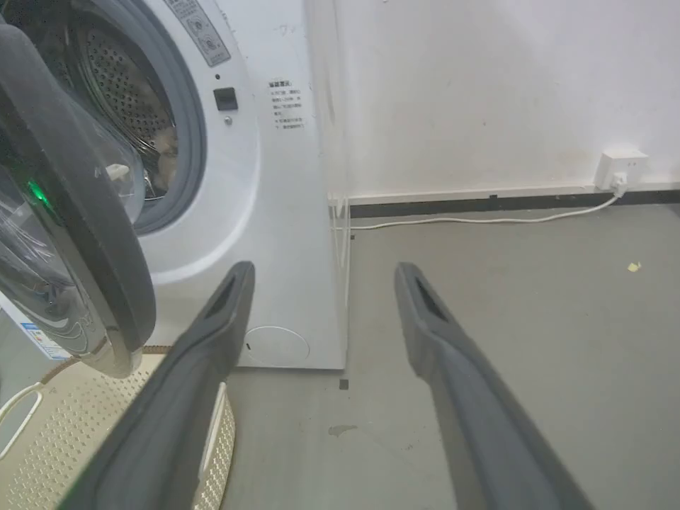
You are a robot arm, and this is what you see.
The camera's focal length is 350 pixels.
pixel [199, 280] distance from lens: 49 centimetres
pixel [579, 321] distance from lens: 69 centimetres
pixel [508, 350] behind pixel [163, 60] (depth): 32 centimetres
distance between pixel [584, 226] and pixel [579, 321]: 35 centimetres
